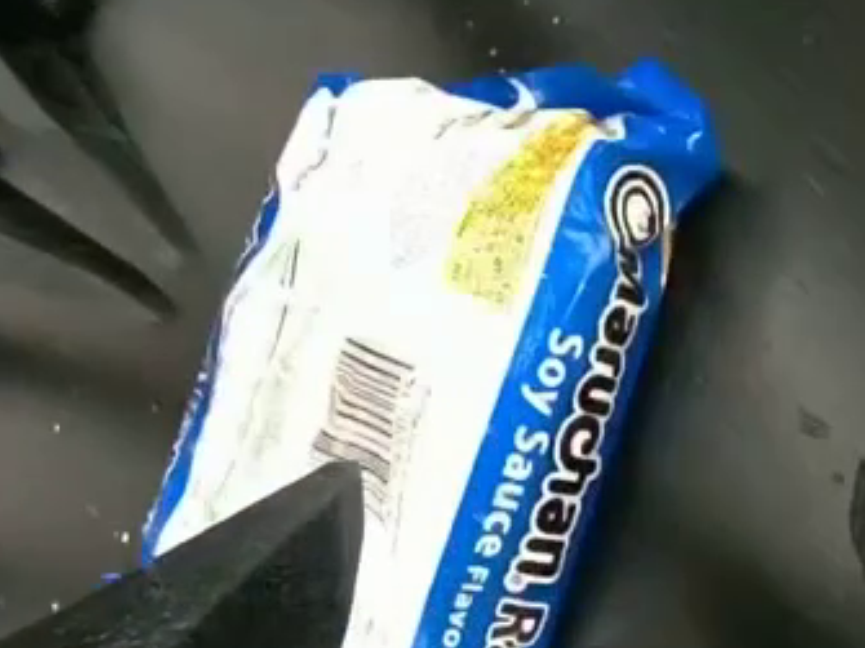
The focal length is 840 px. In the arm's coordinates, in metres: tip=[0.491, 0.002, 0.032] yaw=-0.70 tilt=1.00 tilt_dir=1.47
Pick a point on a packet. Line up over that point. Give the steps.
Packet: pixel (427, 393)
Where the gripper would land: (726, 532)
Gap right in the image ~ -0.032 m
Gap up in the image ~ 0.021 m
Image right, in the arm's axes = (cos(yaw), sin(yaw)) = (cos(-0.70), sin(-0.70)) = (0.765, -0.644)
Image up, in the arm's axes = (-sin(yaw), cos(yaw)) = (0.644, 0.765)
Move = gap right * image right + gap up * image up = -0.032 * (0.765, -0.644) + 0.021 * (0.644, 0.765) = (-0.011, 0.037) m
New position = tip + move = (0.491, 0.002) + (-0.011, 0.037) = (0.480, 0.039) m
Distance to move = sqrt((-0.011)**2 + 0.037**2) = 0.039 m
Lined up before the move (within 0.02 m)? 0.039 >= 0.02, so no
